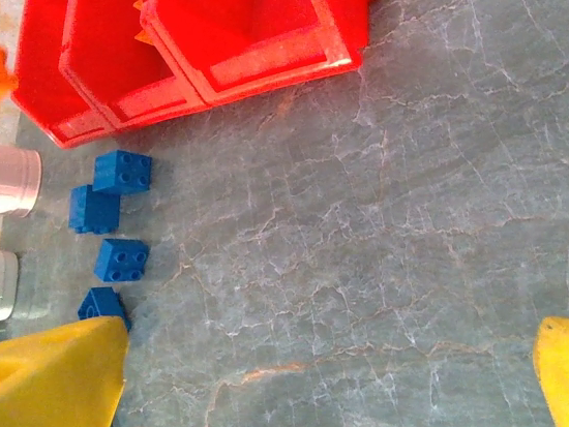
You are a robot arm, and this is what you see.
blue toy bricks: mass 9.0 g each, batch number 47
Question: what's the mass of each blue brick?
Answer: 9.0 g each

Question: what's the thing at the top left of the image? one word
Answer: bin

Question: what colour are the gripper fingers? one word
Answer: yellow

Question: In this wrist-cam shot, is the bins at (253,54) on the left or the right side of the fingers?
Answer: Left.

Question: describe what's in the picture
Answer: Some blue toy bricks and red plastic bins sit on a grey veined stone-look surface, with yellow gripper fingers at the bottom corners.

Question: Tool tip moves 240 mm along its heading. Still short of the bins at (253,54) afterwards?
Answer: No.

